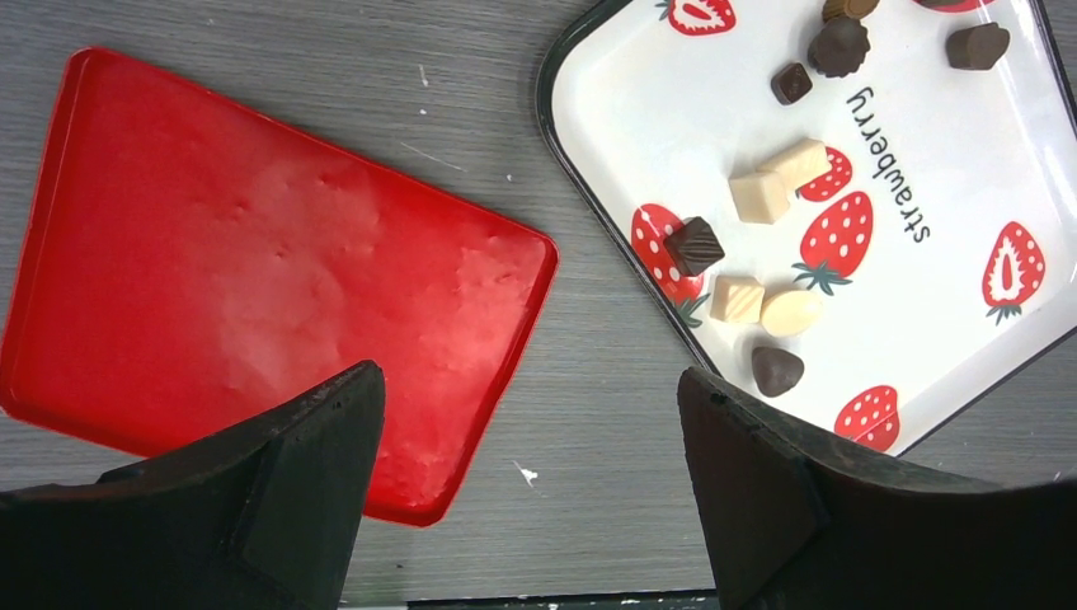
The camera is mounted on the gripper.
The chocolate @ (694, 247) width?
roughly 2.6 cm
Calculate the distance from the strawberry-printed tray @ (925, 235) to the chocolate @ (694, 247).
roughly 16.4 cm
